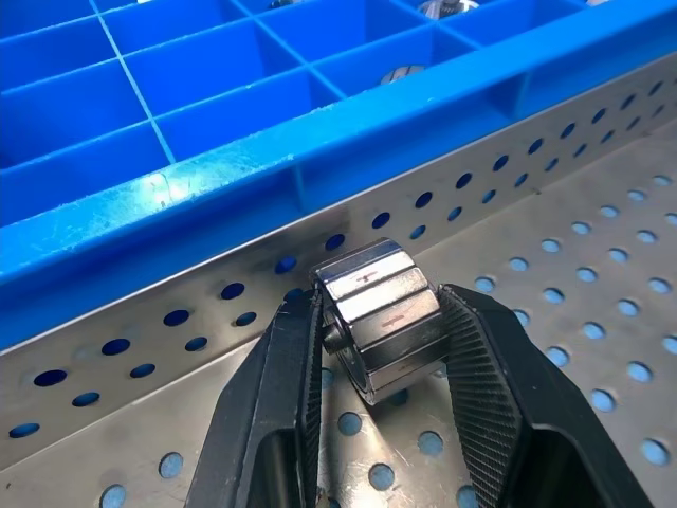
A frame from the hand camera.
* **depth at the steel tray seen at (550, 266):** 0.142 m.
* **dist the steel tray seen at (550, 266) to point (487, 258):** 0.021 m.
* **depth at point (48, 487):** 0.109 m.
